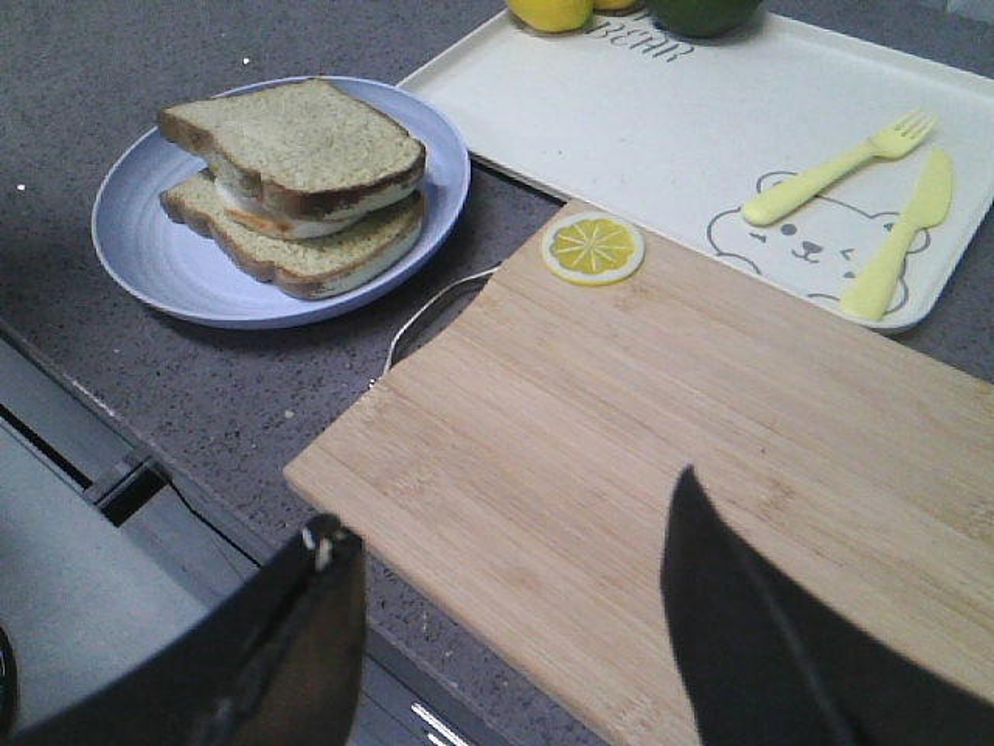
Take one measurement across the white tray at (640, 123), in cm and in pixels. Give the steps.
Actual size ≈ 37.6 cm
Opposite edges: (480, 28), (979, 222)
Size in pixels = sqrt((979 - 480)^2 + (222 - 28)^2) = 535 px
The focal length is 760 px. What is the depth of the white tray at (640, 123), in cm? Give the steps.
Distance = focal length * actual size / size in pixels = 760 * 37.6 / 535 = 53.4 cm
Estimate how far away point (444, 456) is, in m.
0.354
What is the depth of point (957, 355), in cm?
39.8
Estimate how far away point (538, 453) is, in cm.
35.3
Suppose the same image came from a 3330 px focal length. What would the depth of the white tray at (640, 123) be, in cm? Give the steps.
Distance = focal length * actual size / size in pixels = 3330 * 37.6 / 535 = 234.0 cm
